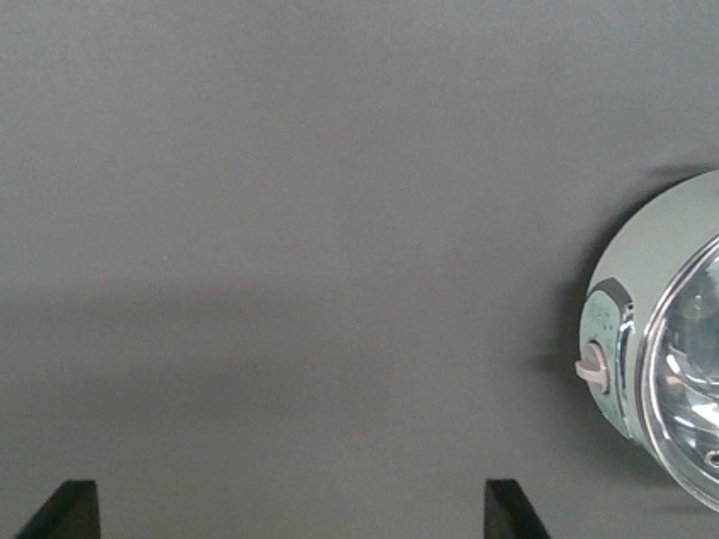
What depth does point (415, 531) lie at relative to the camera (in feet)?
2.11

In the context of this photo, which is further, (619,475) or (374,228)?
(619,475)

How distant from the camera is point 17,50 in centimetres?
53.2

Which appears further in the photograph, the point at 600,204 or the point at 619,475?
the point at 619,475

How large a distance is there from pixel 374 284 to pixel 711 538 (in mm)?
406

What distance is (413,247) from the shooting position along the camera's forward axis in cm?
57.0

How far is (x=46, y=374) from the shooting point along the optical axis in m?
0.61

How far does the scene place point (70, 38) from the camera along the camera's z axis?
529 mm

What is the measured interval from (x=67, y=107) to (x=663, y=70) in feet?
1.60

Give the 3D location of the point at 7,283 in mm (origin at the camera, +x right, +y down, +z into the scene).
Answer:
(-323, 13, 585)

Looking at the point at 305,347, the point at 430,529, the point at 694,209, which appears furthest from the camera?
the point at 430,529

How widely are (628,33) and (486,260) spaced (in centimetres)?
21.0

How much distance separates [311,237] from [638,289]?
259 millimetres

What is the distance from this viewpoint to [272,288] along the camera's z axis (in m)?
0.58

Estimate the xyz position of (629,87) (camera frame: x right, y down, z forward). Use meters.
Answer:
(0.215, -0.145, 0.535)

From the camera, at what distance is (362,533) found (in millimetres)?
643

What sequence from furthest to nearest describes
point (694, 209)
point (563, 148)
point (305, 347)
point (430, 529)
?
point (430, 529) > point (305, 347) > point (563, 148) > point (694, 209)

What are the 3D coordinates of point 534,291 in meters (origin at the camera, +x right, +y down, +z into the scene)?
(0.151, 0.019, 0.579)

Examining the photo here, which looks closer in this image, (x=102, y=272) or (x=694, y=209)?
(x=694, y=209)

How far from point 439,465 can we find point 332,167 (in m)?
0.29

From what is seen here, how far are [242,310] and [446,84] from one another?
0.855 feet

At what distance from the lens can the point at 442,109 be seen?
1.773ft

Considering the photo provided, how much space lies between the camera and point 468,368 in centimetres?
59.8
